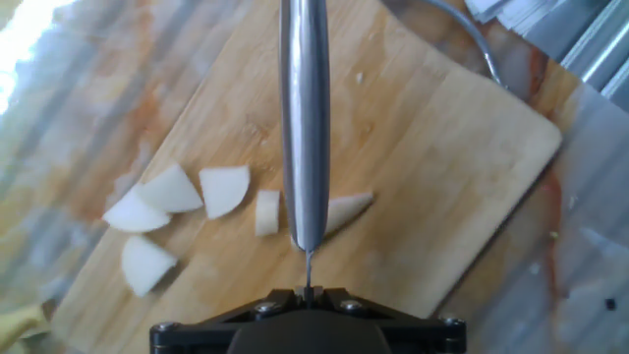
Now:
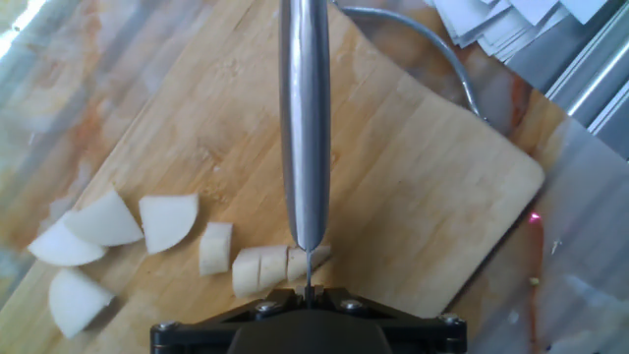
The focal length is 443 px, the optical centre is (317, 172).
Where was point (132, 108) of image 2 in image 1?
[184, 91]
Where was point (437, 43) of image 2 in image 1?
[460, 20]
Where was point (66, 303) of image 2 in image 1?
[138, 265]
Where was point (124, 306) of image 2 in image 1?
[186, 268]
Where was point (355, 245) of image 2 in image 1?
[390, 207]
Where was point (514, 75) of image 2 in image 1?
[531, 46]
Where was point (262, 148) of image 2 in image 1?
hidden
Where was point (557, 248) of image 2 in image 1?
[574, 203]
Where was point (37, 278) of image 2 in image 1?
[108, 246]
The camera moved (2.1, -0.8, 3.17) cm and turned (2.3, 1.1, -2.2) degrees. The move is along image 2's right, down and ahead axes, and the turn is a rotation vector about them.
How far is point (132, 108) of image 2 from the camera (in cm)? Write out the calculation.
Match in image 1: (184, 91)
Lens distortion: small
Corrected for the turn = (184, 91) rotated by (-2.3, -1.1, 2.2) degrees = (178, 104)
Shift in x = 178 - 132 = 46 px
Pixels from centre = 178 - 317 = -139 px
Depth = (focal length · move right - pixels from centre · move ahead) / shift = (443 · 2.1 - (-139) · 3.17) / 46 = (930.3 - (-440.63)) / 46 = 1370.93 / 46 = 29.8 cm
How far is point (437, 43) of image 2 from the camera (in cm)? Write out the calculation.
Match in image 1: (460, 20)
Lens distortion: small
Corrected for the turn = (460, 20) rotated by (-2.3, -1.1, 2.2) degrees = (454, 46)
Shift in x = 454 - 437 = 17 px
Pixels from centre = 454 - 317 = 137 px
Depth = (focal length · move right - pixels from centre · move ahead) / shift = (443 · 2.1 - 137 · 3.17) / 17 = (930.3 - 434.29) / 17 = 496.01 / 17 = 29.2 cm
